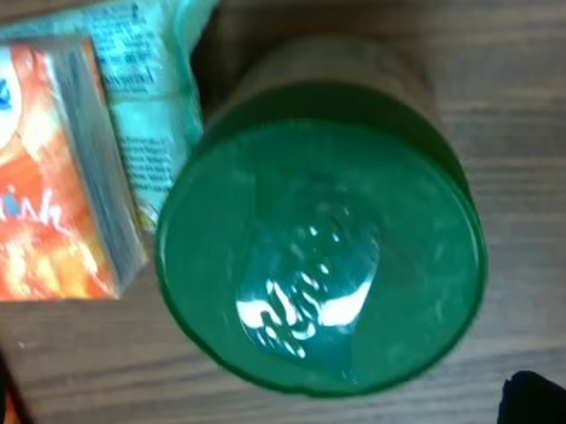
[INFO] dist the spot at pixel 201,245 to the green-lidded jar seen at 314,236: 2.3cm
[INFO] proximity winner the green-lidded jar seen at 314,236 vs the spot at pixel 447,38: the green-lidded jar seen at 314,236
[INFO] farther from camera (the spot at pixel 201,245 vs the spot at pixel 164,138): the spot at pixel 164,138
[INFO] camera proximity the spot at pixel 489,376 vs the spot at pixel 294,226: the spot at pixel 294,226
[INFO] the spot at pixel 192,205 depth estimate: 10.7cm
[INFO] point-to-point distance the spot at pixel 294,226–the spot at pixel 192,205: 2.0cm
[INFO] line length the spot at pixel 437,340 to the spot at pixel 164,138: 9.4cm
